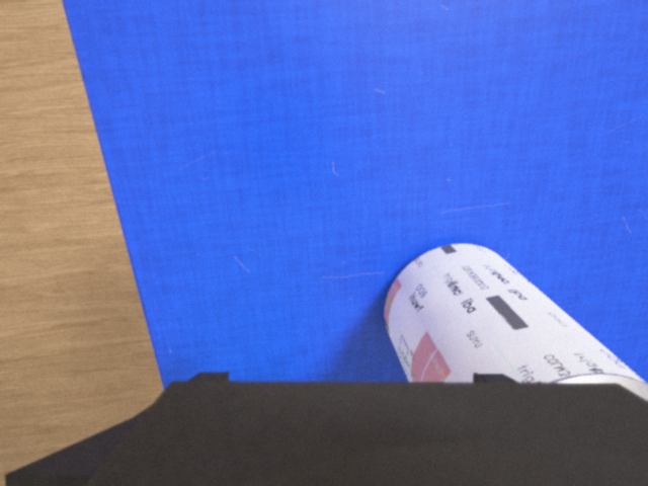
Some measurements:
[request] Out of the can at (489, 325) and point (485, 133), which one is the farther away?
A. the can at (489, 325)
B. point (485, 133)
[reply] B
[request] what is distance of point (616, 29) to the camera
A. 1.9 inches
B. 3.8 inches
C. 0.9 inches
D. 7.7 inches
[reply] D
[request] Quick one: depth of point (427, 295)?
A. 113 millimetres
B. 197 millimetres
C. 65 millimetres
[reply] B
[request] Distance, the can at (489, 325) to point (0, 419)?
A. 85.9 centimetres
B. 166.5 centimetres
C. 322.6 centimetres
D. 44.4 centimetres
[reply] B
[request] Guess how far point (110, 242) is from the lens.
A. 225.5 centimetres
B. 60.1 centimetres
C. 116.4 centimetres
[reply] C
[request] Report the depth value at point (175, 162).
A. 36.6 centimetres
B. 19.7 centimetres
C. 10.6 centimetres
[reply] B
